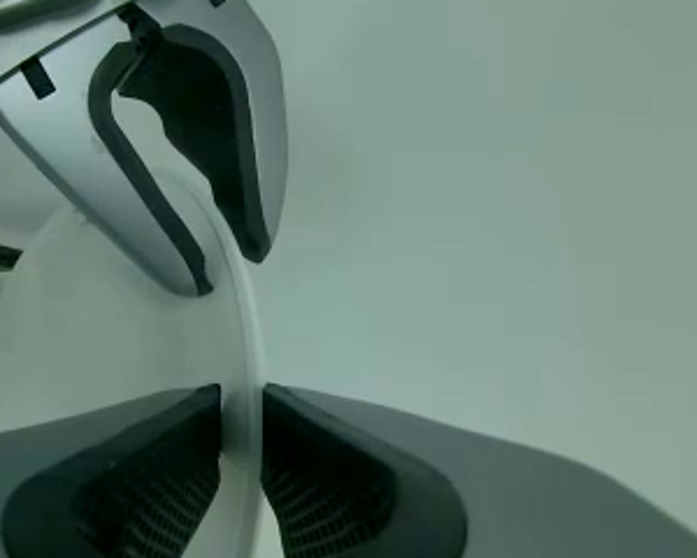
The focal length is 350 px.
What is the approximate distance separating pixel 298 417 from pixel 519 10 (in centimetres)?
55.0

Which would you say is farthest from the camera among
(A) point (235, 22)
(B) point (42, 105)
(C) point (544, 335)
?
(C) point (544, 335)

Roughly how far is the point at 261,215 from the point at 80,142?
7.0cm

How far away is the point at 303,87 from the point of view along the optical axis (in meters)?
0.612

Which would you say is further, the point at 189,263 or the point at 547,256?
the point at 547,256

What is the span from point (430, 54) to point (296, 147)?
27.3cm

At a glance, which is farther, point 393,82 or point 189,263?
point 393,82

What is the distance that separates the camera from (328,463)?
8.5 cm

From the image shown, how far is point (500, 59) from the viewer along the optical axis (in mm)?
407

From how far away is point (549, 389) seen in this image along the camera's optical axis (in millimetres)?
340

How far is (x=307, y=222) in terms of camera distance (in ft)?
1.817

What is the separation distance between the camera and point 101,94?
7.7cm

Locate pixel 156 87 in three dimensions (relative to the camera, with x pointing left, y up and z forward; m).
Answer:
(0.077, 0.080, 0.116)

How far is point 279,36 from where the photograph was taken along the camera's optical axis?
539 mm

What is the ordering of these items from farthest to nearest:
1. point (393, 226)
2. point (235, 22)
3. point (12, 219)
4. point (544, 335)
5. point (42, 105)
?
point (12, 219) > point (393, 226) > point (544, 335) > point (235, 22) > point (42, 105)

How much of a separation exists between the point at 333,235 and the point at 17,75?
468mm

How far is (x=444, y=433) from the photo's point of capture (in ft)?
0.280

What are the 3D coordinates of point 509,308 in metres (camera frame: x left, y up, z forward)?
(-0.168, -0.032, 0.375)

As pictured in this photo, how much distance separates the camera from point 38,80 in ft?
0.207

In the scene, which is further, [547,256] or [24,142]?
[547,256]

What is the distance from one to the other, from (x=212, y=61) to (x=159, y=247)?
0.069 metres

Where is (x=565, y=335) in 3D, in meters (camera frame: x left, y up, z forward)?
(-0.212, -0.059, 0.340)

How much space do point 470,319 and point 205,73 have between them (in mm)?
363
